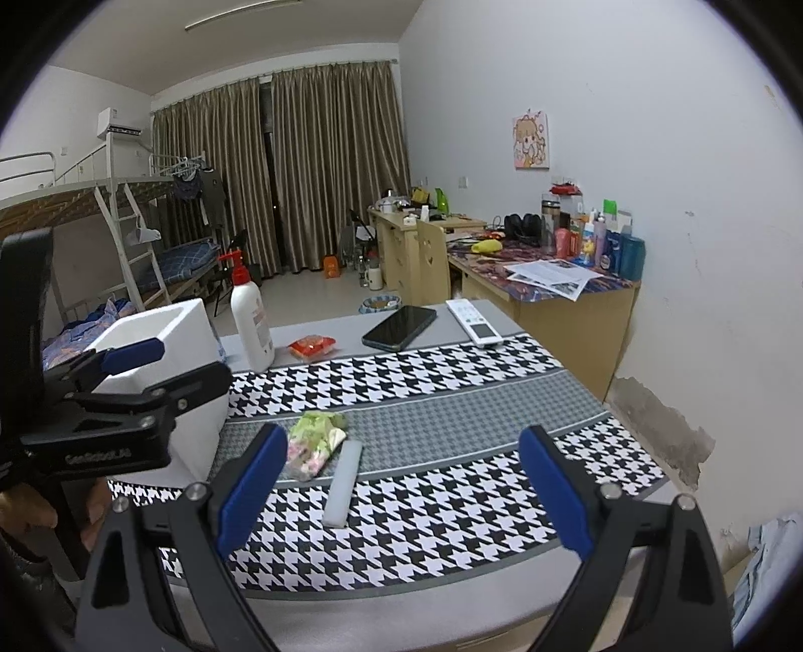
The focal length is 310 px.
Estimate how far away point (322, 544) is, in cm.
21.6
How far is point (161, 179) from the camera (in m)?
1.737
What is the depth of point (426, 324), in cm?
55.4
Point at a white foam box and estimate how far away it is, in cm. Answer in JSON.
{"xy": [182, 324], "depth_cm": 27.2}
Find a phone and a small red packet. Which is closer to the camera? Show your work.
Phone: at (402, 327), depth ≈ 53.5 cm
Small red packet: at (310, 347), depth ≈ 47.1 cm
Comparison: 47.1 < 53.5
Answer: small red packet
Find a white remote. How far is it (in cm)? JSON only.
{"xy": [475, 324], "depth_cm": 51.7}
